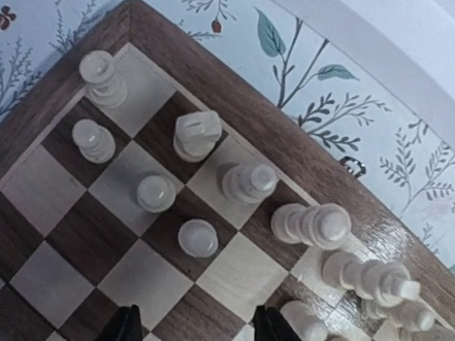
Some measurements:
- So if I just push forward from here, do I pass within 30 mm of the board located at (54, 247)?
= nope
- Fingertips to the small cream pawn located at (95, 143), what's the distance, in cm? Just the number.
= 7.2
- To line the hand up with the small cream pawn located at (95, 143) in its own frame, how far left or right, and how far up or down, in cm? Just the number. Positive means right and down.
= [-3.8, -3.3]
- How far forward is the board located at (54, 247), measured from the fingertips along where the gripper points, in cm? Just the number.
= 4.5
